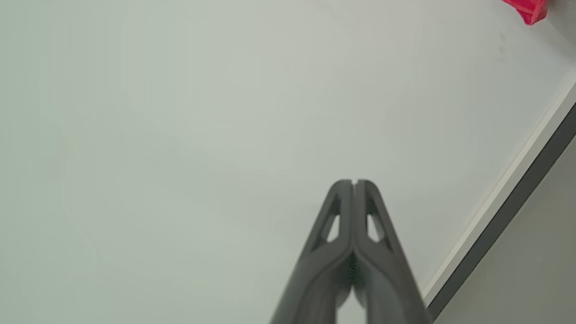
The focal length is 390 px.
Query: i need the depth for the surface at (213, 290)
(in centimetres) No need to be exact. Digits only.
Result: 79
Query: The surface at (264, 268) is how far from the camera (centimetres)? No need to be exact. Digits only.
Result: 76
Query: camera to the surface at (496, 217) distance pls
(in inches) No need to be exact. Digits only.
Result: 26
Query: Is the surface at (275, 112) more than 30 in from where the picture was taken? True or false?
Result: false
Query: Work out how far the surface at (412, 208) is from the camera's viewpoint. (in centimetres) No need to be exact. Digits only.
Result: 67
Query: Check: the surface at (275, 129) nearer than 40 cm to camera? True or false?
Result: false
